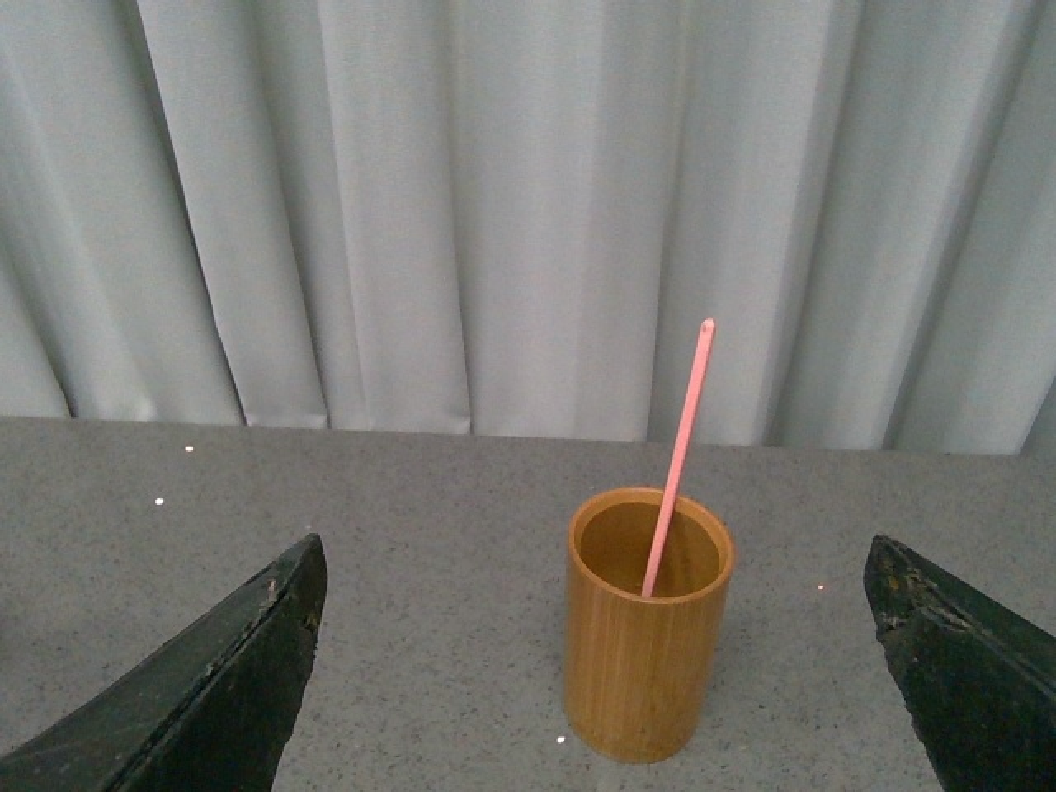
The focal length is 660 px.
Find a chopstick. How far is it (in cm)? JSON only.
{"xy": [680, 447], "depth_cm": 34.2}
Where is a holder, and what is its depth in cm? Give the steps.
Pixel: (644, 677)
Edges: (567, 623), (717, 627)
Span in pixels = √((717 - 567)² + (627 - 623)²) = 150 px
Actual span ≈ 7.4 cm
Depth = focal length × actual span / span in pixels = 660 × 7.4 / 150 = 32.6 cm
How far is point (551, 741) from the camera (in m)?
0.371
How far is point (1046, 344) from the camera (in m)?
0.558
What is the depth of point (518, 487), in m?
0.566
